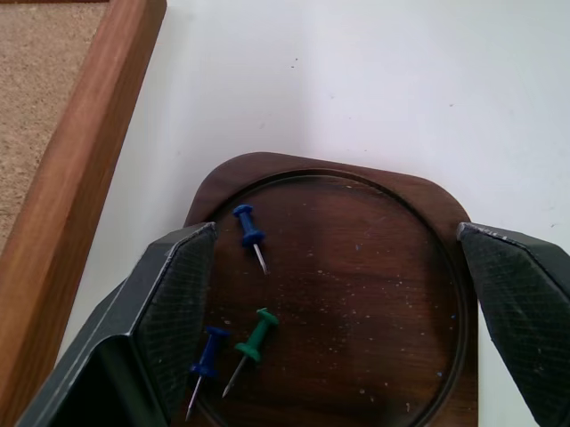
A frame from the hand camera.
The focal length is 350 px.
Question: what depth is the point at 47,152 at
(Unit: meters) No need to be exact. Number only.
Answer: 0.13

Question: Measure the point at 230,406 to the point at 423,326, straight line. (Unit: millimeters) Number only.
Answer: 60

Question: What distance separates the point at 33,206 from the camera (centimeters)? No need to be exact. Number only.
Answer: 12

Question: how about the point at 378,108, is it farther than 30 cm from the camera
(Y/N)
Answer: N

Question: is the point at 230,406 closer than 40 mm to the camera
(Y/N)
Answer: N

